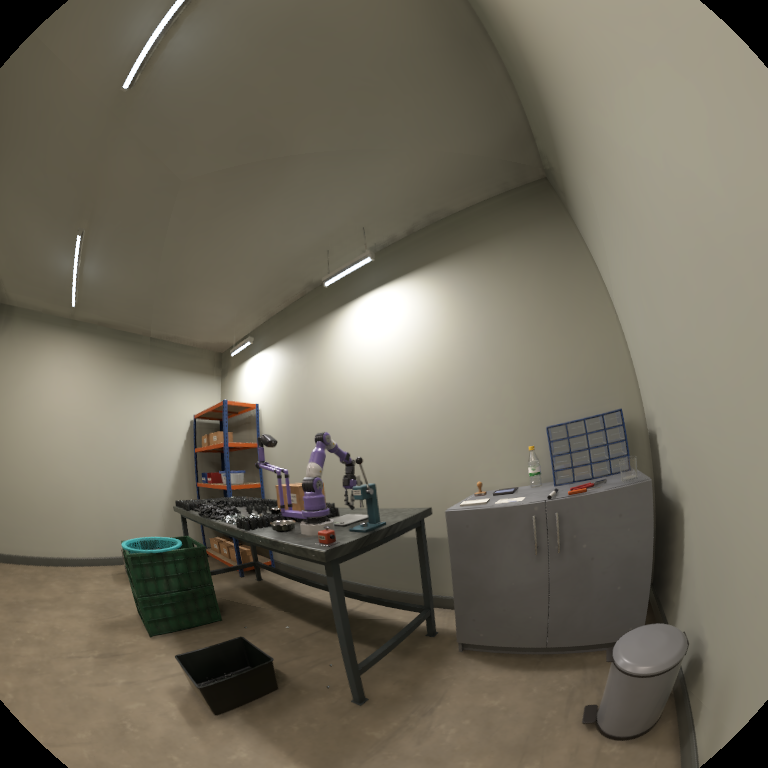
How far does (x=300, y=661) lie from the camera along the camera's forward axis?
1.049 metres

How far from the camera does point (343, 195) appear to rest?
1.709 m

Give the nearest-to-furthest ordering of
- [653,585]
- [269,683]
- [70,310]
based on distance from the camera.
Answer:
[269,683] → [653,585] → [70,310]

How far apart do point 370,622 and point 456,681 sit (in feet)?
2.681

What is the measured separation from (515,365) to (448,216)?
1.252 m

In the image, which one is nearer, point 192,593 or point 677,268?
point 677,268

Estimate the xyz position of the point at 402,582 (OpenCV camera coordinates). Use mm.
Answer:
(131, 1401, 1792)

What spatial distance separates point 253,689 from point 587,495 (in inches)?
63.40

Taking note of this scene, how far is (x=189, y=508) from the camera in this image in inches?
66.86

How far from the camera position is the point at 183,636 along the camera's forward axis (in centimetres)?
107.6

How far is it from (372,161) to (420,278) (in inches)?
35.44

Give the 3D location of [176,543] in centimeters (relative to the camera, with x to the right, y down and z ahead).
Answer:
(-143.6, 110.4, 151.7)

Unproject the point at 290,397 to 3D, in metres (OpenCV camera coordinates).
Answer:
(-0.883, 0.128, 2.736)

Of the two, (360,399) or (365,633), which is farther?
(360,399)

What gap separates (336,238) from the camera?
6.976 ft

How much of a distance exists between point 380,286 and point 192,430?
2929 mm

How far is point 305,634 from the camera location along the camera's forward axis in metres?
1.343

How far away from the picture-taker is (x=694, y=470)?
22.26 inches

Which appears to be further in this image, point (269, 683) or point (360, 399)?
point (360, 399)

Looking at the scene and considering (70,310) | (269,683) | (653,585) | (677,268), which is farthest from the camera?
(70,310)

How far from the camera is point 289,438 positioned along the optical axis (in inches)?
105.12

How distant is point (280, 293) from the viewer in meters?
2.747

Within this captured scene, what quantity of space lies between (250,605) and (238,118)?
10.385 feet
